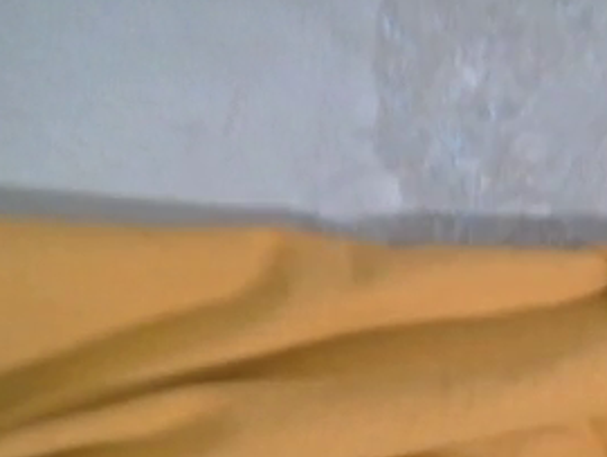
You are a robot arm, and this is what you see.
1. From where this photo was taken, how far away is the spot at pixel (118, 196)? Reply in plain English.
The range from the camera to the spot at pixel (118, 196) is 19.0 centimeters.
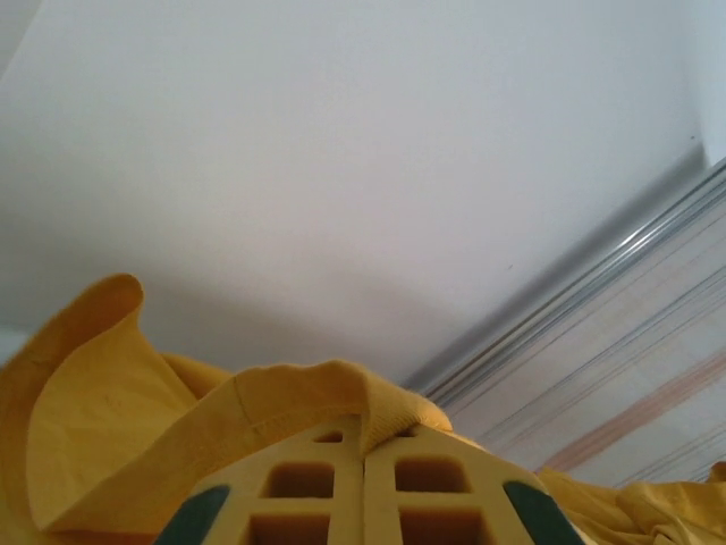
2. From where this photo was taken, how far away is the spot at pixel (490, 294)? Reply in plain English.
The range from the camera to the spot at pixel (490, 294) is 94.5 centimeters.
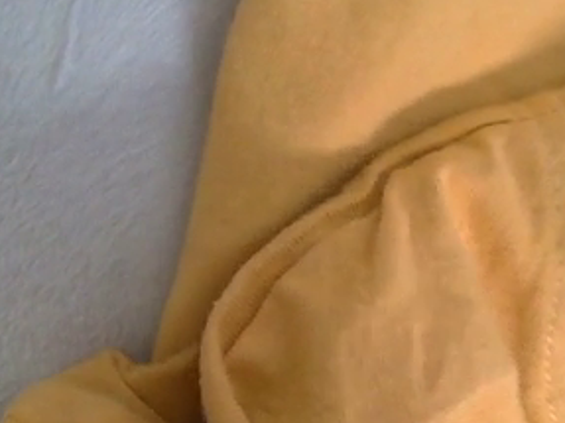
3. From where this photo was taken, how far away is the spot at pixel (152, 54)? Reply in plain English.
The range from the camera to the spot at pixel (152, 54) is 10.1 centimeters.
